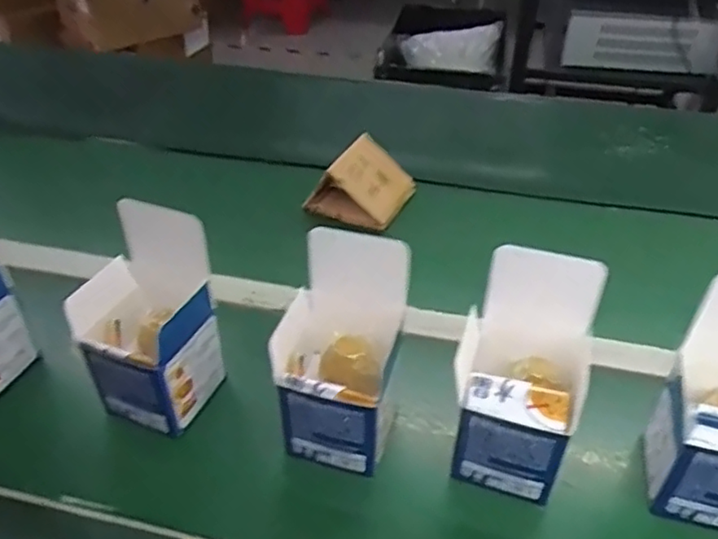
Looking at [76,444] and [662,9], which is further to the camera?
[662,9]

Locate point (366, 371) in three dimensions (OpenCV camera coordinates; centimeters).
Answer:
(0.6, 8.1, 50.1)

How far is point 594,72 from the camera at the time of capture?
2.104m

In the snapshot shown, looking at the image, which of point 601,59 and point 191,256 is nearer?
point 191,256

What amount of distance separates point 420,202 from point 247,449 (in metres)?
0.388

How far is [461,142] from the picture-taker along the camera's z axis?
3.429 ft

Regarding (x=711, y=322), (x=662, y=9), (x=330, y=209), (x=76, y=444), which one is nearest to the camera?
(x=711, y=322)

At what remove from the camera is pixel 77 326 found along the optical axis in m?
0.531

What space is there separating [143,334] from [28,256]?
0.247 meters

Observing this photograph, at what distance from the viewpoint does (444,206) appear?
0.860 m

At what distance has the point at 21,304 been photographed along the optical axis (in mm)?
575

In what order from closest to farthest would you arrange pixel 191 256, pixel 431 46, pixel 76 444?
1. pixel 191 256
2. pixel 76 444
3. pixel 431 46

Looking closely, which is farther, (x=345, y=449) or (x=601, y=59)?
(x=601, y=59)

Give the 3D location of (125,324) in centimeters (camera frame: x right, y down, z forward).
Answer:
(-20.6, 4.9, 55.7)

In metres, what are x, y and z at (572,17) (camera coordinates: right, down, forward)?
(0.700, -0.825, 2.063)

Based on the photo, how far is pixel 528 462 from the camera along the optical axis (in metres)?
0.477

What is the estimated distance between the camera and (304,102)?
1280 millimetres

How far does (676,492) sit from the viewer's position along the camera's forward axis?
47.8 centimetres

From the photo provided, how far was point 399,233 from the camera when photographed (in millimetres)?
801

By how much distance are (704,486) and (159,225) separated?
0.455 meters

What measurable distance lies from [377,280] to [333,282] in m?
0.036

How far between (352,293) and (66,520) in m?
0.273
